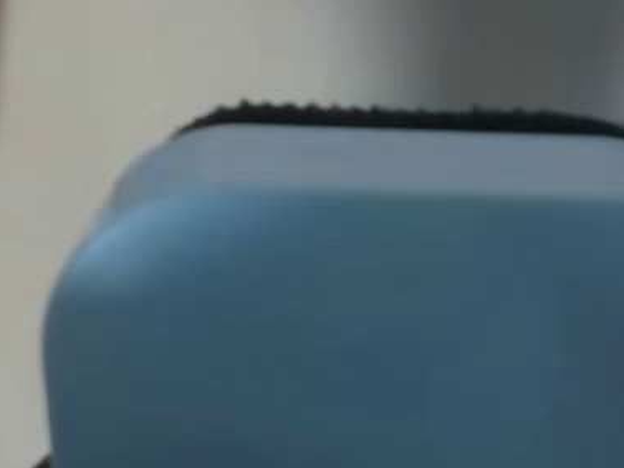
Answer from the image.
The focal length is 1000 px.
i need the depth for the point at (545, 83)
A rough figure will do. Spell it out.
nineteen centimetres

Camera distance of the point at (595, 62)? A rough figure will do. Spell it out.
nineteen centimetres

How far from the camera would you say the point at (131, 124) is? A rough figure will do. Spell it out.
nineteen centimetres

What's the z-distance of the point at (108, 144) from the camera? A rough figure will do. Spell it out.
nineteen centimetres

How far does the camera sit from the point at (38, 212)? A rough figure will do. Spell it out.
twenty centimetres

